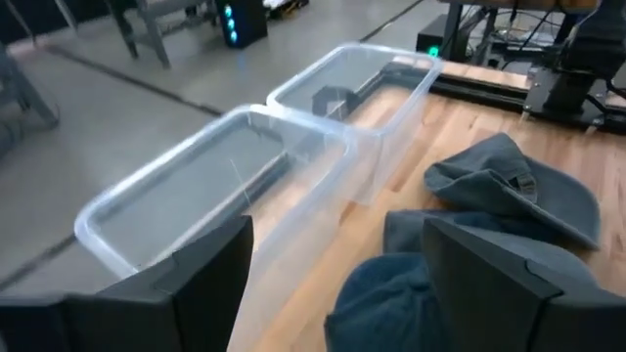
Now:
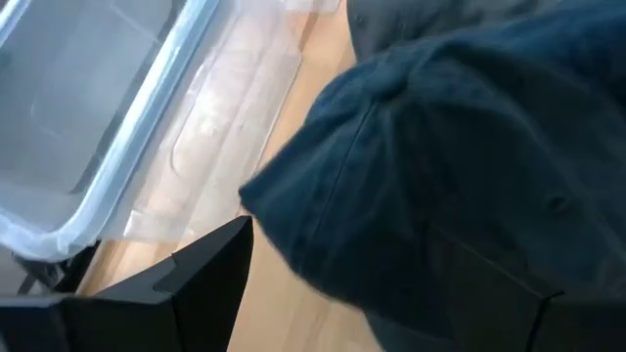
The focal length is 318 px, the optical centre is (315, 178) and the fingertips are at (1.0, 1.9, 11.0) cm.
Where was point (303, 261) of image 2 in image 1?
out of view
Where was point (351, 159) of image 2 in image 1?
[398, 317]
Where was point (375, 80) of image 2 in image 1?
[416, 279]
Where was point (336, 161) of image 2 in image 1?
[391, 315]
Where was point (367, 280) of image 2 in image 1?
out of view
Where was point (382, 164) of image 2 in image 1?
[413, 323]
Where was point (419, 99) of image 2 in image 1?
[438, 296]
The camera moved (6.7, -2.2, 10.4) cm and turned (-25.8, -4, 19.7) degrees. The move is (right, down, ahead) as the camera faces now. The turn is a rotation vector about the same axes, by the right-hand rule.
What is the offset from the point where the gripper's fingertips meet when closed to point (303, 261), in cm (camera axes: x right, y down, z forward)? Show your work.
Same point in image 1: out of view, so can't triangulate
Depth: about 11.4 cm
Right of the camera = (x - centre x) * depth / focal length = (303 - 315) * 11.4 / 318 = -0.4 cm
Down from the camera = (y - centre y) * depth / focal length = (261 - 178) * 11.4 / 318 = 3.0 cm
Offset = (right, down, depth) - fingertips = (-0.4, 3.0, 11.4) - (1.0, 1.9, 11.0) = (-1.4, 1.1, 0.4) cm
Between the fingers? maybe
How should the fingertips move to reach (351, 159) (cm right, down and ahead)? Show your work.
Same point in image 1: (398, 317)
Lens distortion: small
Without the rotation = (398, 317) rotated by (25.8, 4, -19.7) degrees = (432, 132)
Parallax in x = 432 - 351 = 81 px
Pixels from centre = 432 - 315 = 117 px
Depth = (focal length * move right - pixels from centre * move ahead) / parallax = (318 * 6.7 - 117 * 10.4) / 81 = (2130.6 - 1216.8) / 81 = 913.8 / 81 = 11.3 cm
Right of the camera = (x - centre x) * depth / focal length = (351 - 315) * 11.3 / 318 = 1.3 cm
Down from the camera = (y - centre y) * depth / focal length = (159 - 178) * 11.3 / 318 = -0.7 cm
Offset = (right, down, depth) - fingertips = (1.3, -0.7, 11.3) - (1.0, 1.9, 11.0) = (0.3, -2.6, 0.3) cm
Between the fingers? no
